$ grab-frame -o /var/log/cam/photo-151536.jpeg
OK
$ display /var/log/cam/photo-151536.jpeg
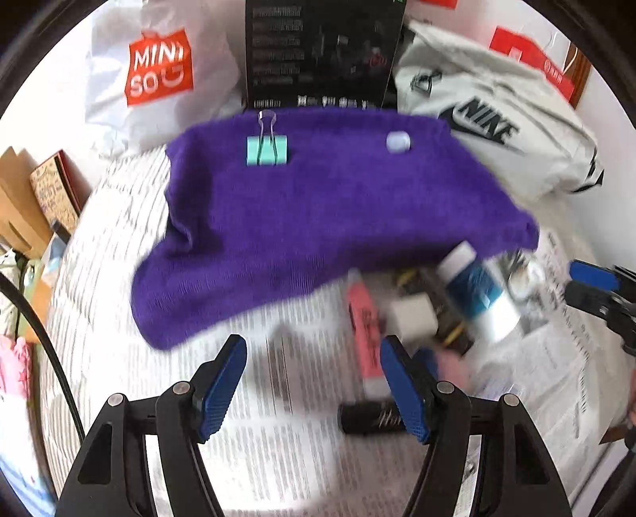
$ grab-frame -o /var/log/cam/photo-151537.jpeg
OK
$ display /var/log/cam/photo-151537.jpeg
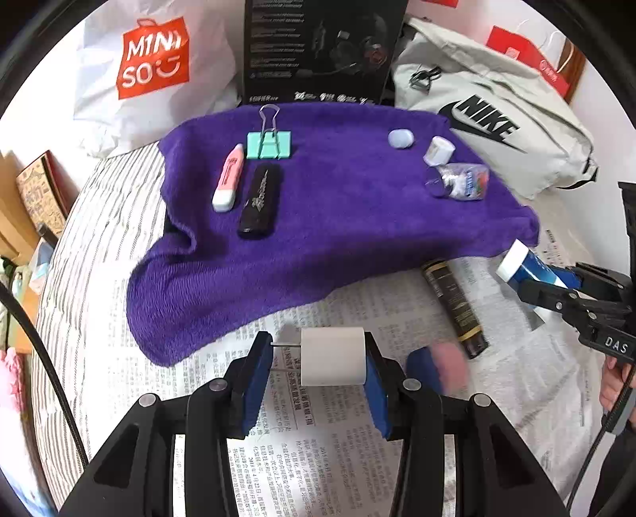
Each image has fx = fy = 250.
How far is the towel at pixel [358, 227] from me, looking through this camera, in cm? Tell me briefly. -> 18.2 cm from the camera.
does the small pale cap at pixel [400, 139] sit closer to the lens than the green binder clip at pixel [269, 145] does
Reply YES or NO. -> NO
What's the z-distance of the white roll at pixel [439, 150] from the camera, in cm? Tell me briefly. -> Roughly 22.6 cm from the viewpoint.
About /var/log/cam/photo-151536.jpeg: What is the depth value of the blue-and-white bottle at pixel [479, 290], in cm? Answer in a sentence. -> It's 14.7 cm away.
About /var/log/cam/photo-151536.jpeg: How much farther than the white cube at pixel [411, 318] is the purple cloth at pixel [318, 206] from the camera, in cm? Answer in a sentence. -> The gap is 6.3 cm.
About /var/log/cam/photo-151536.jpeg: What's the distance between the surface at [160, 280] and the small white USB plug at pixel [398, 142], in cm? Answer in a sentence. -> They're about 28.1 cm apart.
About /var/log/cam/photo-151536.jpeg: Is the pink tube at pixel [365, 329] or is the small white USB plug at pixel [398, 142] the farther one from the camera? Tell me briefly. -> The small white USB plug.
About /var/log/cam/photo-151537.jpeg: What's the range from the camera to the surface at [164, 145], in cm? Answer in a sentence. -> Its depth is about 18.3 cm.
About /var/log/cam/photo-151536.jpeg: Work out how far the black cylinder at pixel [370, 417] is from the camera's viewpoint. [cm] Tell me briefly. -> Roughly 12.4 cm.
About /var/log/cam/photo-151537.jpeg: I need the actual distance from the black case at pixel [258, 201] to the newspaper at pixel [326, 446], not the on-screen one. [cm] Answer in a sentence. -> That's roughly 16.7 cm.
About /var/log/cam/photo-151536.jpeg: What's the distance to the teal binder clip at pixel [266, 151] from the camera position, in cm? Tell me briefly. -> Around 22.2 cm.
